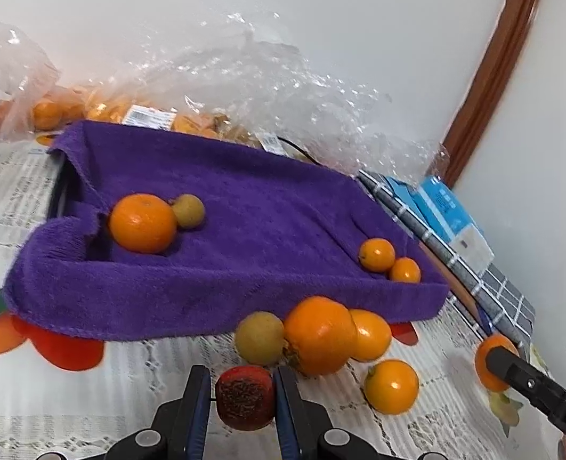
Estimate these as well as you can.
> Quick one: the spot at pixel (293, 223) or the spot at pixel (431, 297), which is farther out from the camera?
It would be the spot at pixel (293, 223).
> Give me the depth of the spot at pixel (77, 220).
Roughly 14 cm.
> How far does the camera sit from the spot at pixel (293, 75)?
48 cm or so.
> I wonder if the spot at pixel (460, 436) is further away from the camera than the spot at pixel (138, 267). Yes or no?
yes
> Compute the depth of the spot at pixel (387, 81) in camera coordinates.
The spot at pixel (387, 81) sits about 57 cm away.
